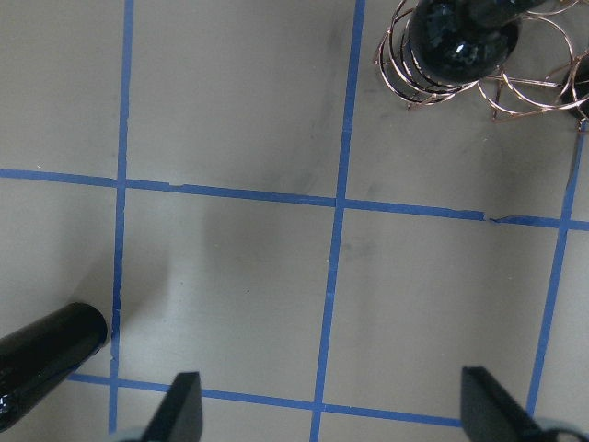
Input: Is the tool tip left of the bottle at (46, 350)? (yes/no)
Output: no
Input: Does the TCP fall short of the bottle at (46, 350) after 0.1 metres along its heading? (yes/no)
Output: yes
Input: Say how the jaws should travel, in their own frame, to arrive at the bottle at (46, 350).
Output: 0.246 metres left, then 0.084 metres down, then 0.230 metres forward
